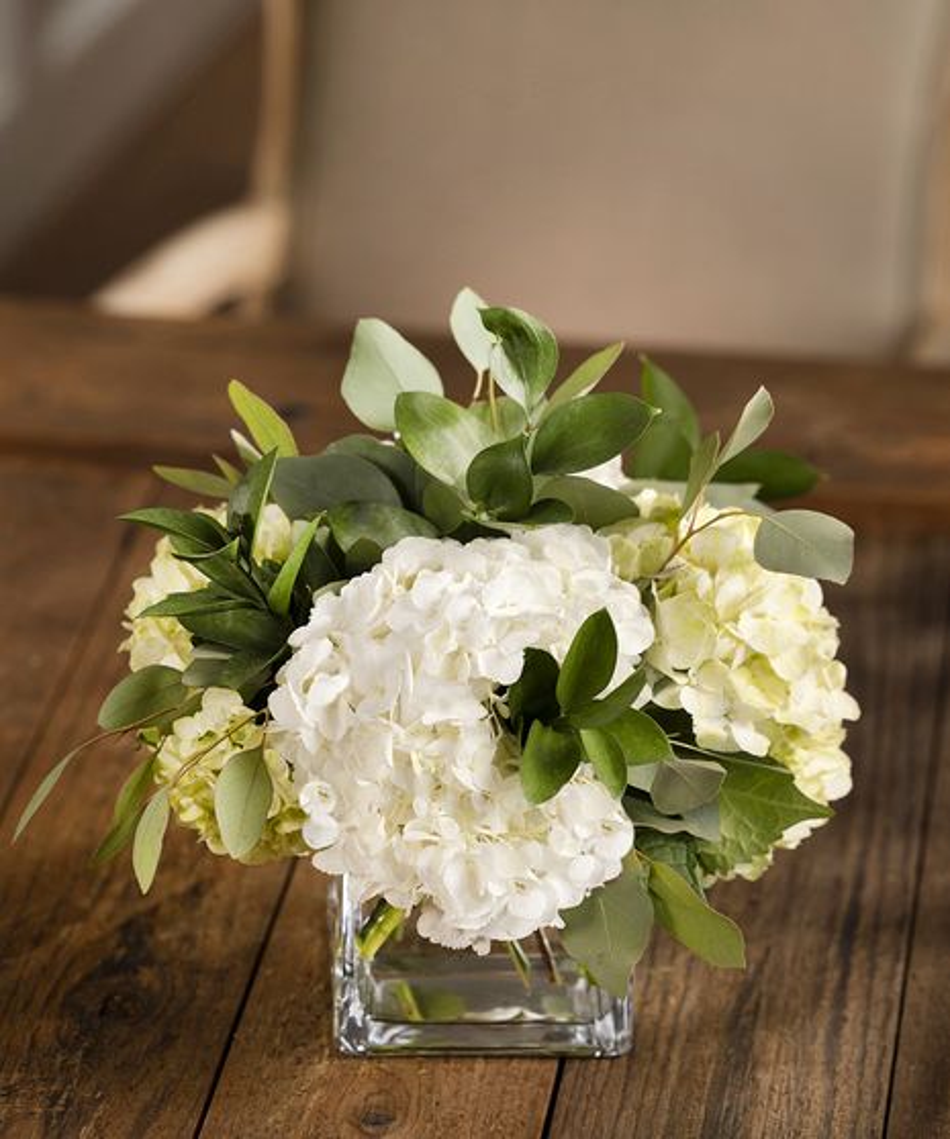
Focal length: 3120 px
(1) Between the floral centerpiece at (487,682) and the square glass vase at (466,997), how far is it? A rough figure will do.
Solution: 0.2m
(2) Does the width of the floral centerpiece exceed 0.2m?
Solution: Yes
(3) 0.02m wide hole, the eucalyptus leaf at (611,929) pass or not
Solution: No
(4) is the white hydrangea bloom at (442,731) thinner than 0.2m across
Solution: Yes
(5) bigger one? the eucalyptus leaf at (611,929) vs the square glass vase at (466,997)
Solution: The square glass vase
